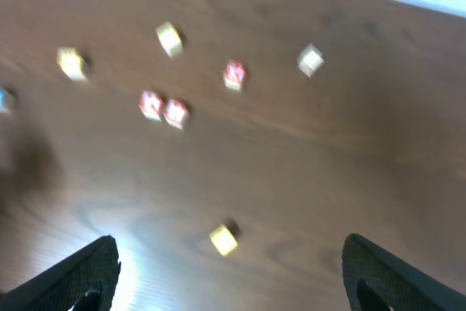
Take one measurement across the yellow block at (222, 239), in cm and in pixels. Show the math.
Actual size ≈ 4.1 cm
Endpoints: (215, 230), (231, 250)
Size in pixels = √((231 − 215)² + (250 − 230)²) = 26 px
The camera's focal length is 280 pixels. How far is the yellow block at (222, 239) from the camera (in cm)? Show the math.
Distance from the camera = focal length × actual size ÷ size in pixels = 280 × 4.1 ÷ 26 = 44.2 cm
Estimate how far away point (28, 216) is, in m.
0.468
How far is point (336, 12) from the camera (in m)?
0.574
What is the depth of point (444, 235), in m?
0.492
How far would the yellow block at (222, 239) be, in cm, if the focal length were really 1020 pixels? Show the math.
Distance from the camera = focal length × actual size ÷ size in pixels = 1020 × 4.1 ÷ 26 = 160.8 cm
